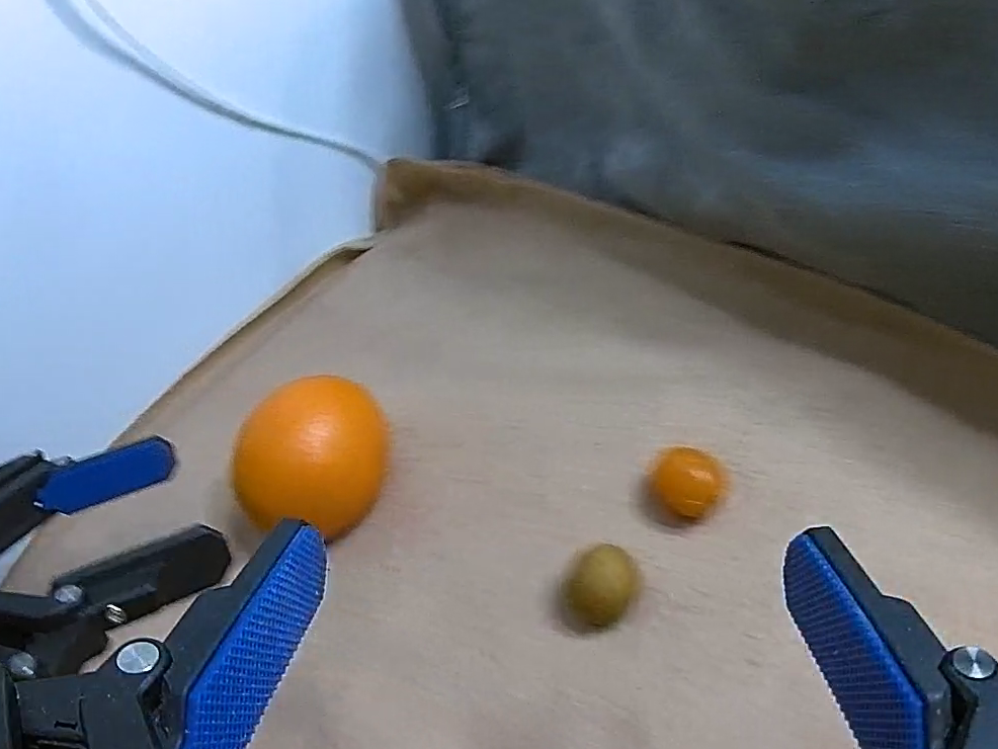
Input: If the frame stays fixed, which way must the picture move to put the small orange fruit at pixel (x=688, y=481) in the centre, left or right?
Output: left
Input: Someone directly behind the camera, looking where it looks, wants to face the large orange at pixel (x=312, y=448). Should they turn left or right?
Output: left
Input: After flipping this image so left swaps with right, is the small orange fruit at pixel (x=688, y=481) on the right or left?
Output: left
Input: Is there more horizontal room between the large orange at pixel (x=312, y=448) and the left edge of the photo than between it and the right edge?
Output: no
